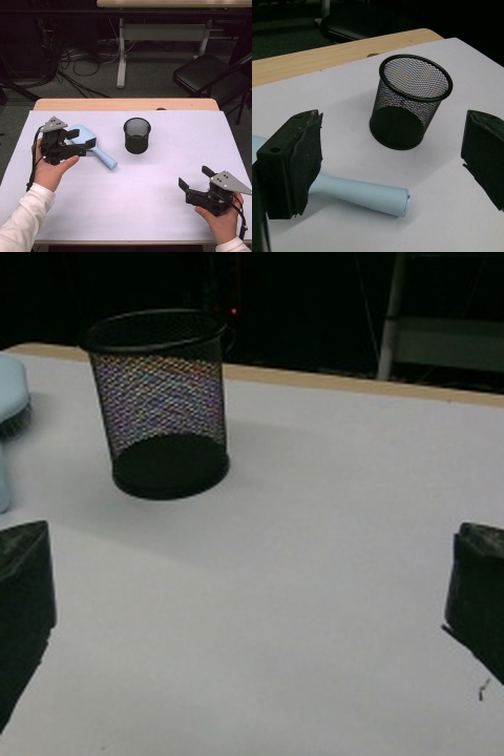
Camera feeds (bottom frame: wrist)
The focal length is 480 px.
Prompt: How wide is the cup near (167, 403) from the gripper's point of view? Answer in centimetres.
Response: 7.6 centimeters

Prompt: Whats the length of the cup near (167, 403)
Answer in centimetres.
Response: 12.6 centimeters

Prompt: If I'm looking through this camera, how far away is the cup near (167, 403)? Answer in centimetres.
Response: 27.4 centimeters

